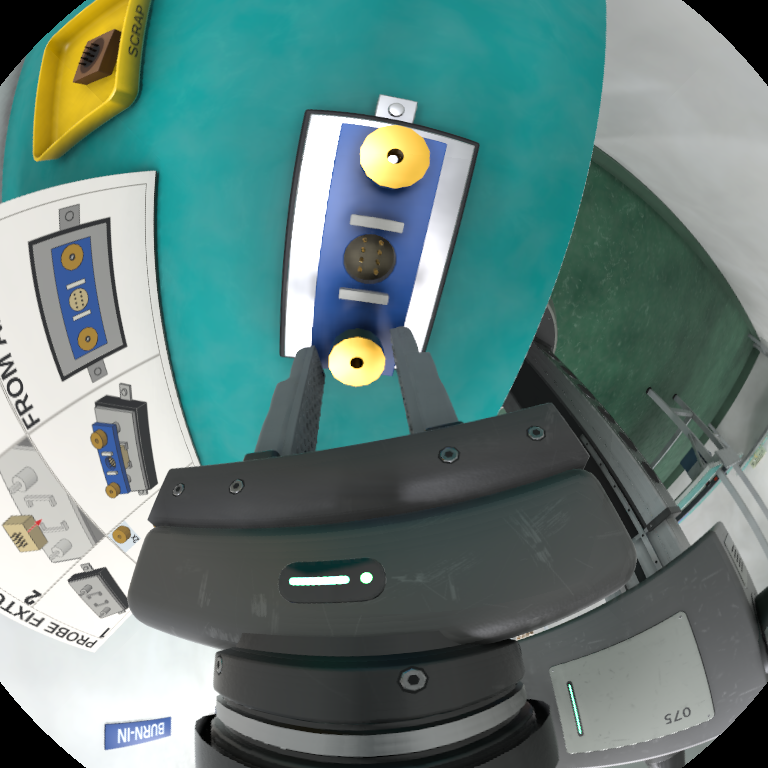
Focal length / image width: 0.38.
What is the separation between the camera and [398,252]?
0.129 meters

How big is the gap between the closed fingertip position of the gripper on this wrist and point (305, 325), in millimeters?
46

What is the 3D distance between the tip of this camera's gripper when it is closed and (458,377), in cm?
11.9

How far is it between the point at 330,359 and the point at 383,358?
0.085 ft

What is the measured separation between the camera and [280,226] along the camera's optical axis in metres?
0.161

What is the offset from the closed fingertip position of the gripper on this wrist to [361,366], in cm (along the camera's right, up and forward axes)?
(0.3, -0.7, -0.7)

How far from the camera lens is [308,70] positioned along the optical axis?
3.93 inches

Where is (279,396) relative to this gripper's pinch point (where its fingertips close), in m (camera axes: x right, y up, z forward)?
(-0.027, -0.021, -0.039)

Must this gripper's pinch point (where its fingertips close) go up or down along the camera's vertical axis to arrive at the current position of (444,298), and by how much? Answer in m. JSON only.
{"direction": "up", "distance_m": 0.045}

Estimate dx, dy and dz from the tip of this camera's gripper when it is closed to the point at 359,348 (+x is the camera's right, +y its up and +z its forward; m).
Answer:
(0.003, 0.001, -0.013)

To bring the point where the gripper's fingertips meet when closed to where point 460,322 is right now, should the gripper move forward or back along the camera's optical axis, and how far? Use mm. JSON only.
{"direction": "forward", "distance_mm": 61}

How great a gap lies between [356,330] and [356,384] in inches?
1.10

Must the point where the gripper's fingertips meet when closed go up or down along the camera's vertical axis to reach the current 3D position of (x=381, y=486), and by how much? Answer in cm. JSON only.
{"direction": "down", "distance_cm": 3.7}

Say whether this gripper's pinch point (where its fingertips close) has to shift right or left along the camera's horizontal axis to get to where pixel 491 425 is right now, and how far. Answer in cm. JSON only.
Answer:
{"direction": "right", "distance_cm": 3.9}

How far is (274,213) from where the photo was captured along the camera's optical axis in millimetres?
155

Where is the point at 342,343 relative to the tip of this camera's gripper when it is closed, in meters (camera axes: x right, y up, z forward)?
(-0.005, 0.003, -0.016)

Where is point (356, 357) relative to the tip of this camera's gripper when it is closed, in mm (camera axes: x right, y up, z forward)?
(0, -2, 2)

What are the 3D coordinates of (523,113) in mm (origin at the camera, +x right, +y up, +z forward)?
(94, 181, 120)

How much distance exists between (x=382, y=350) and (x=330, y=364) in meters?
0.026

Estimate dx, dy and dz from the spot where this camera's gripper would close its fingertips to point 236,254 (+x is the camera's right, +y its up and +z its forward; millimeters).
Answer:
(-85, 71, 16)
